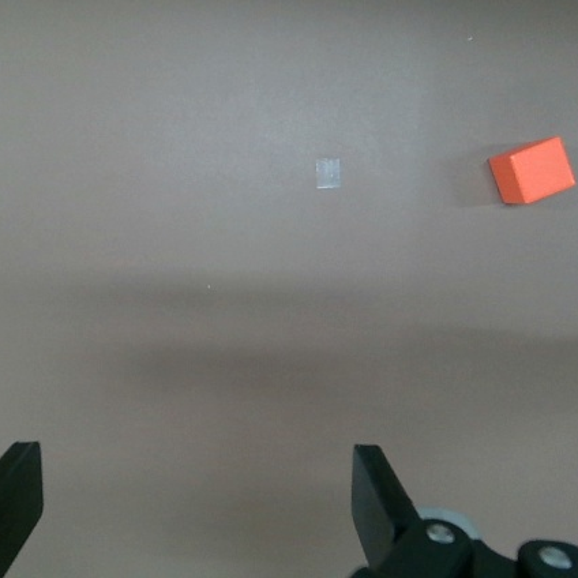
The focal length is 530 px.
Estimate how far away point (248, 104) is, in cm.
54.0
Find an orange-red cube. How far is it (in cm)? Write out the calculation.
Pixel: (532, 172)
Edge pixels: (523, 145), (541, 198)
Span in pixels = √((541 - 523)² + (198 - 145)²) = 56 px
True span ≈ 5.3 cm
Depth = focal length × true span / span in pixels = 530 × 5.3 / 56 = 50.2 cm
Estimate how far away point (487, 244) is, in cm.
54.8
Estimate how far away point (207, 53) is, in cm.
53.6
